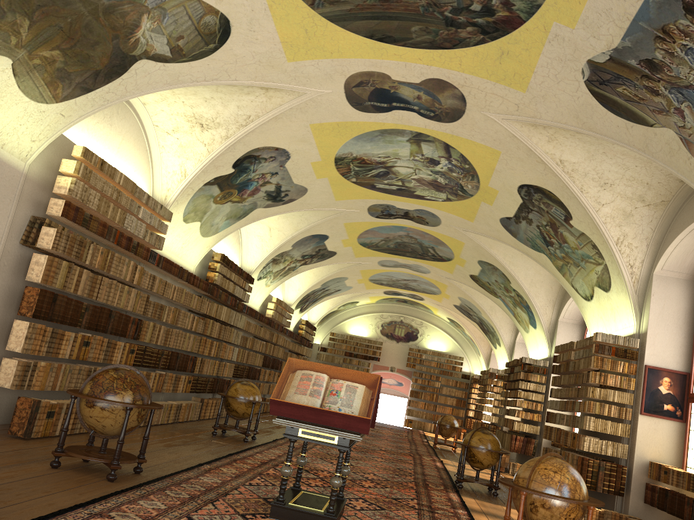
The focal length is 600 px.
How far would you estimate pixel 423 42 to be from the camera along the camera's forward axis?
392 inches

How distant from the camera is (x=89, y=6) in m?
8.29

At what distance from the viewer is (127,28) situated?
8.95 metres

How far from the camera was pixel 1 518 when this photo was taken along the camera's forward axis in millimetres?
5401

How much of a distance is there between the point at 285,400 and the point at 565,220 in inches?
355

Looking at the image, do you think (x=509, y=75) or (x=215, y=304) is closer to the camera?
(x=509, y=75)

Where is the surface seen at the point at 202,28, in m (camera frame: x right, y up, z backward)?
(-2.28, 3.87, -9.52)

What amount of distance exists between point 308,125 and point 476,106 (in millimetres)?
3847

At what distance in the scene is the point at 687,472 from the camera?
33.4 feet

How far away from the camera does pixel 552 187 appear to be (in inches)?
507

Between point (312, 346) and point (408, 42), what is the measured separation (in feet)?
91.8

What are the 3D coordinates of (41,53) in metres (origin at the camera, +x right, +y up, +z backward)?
(-4.31, 3.09, -8.47)

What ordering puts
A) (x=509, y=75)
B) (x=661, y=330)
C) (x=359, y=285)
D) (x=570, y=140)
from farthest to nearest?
(x=359, y=285) > (x=661, y=330) > (x=570, y=140) > (x=509, y=75)

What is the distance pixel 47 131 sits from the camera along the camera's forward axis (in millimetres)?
9573

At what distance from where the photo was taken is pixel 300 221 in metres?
20.4

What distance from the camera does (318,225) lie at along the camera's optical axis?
20680 millimetres

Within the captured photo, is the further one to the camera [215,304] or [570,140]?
[215,304]

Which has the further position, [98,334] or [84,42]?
[98,334]

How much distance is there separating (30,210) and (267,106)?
4992 mm

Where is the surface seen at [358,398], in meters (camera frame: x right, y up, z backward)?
(0.14, -1.57, -7.43)

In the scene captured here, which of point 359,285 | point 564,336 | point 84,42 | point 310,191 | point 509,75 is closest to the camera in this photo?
point 84,42

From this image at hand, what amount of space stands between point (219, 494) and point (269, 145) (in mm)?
8430

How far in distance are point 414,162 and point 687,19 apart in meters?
8.39
